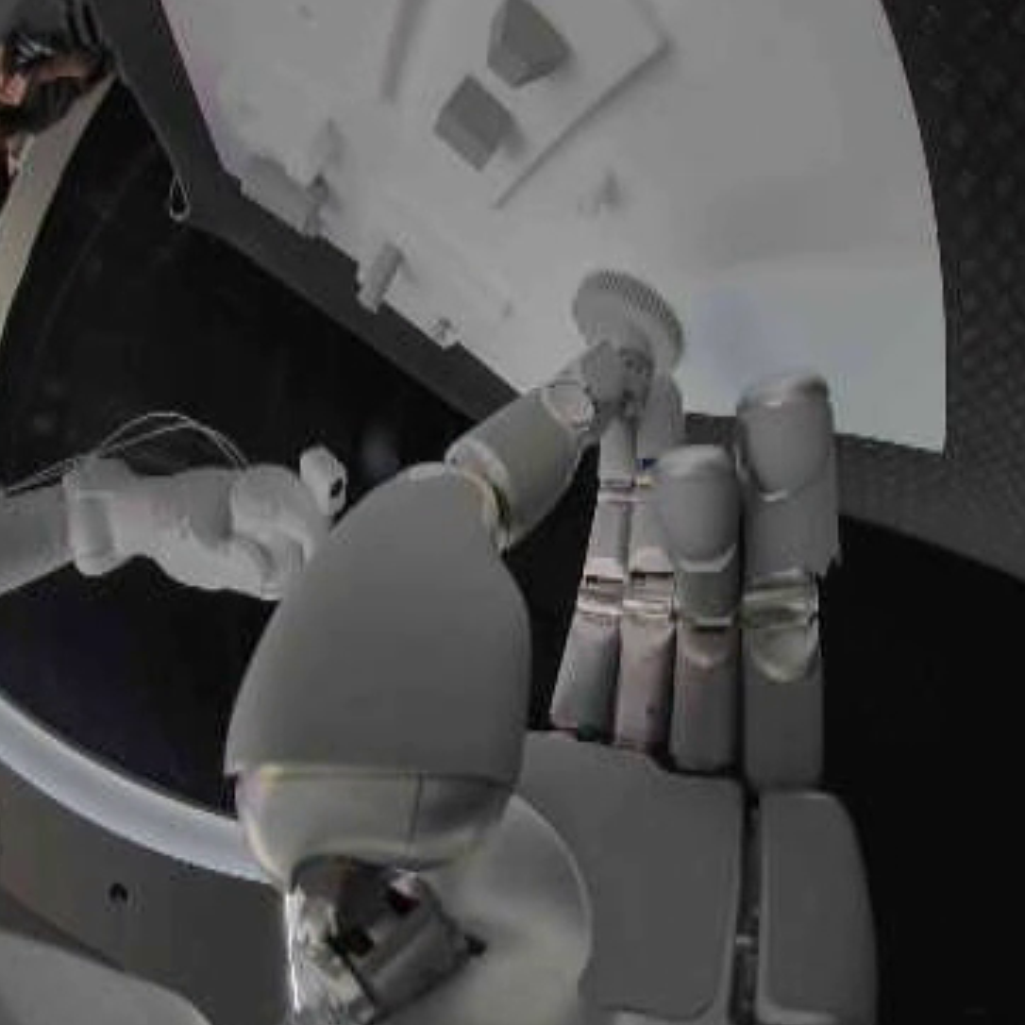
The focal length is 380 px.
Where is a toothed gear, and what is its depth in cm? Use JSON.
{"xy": [610, 304], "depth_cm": 17.2}
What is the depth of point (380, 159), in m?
0.163
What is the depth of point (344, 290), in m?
0.416
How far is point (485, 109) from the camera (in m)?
0.100
